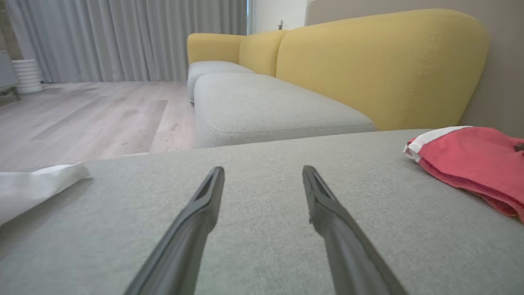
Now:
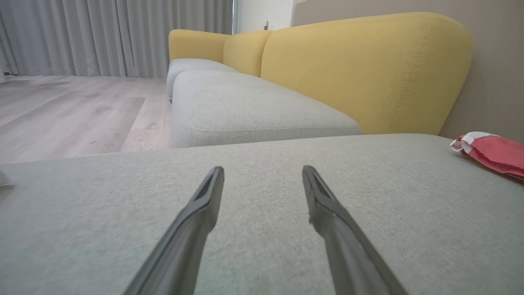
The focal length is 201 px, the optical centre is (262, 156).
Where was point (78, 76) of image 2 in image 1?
[105, 81]
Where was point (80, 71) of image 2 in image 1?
[107, 77]
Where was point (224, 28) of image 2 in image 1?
[239, 28]
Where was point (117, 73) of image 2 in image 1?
[140, 78]
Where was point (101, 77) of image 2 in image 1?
[126, 82]
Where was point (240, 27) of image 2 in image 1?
[255, 27]
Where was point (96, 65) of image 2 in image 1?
[121, 71]
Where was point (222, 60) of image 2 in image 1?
[238, 61]
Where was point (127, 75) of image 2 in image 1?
[149, 79]
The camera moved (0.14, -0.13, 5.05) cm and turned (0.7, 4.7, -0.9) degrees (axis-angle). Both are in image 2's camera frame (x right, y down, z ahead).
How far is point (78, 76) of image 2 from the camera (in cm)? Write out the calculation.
In image 1: (105, 81)
Lens distortion: too large to triangulate
Estimated depth: about 254.8 cm
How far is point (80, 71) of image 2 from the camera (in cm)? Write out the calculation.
In image 1: (107, 77)
Lens distortion: too large to triangulate
Estimated depth: about 259.0 cm
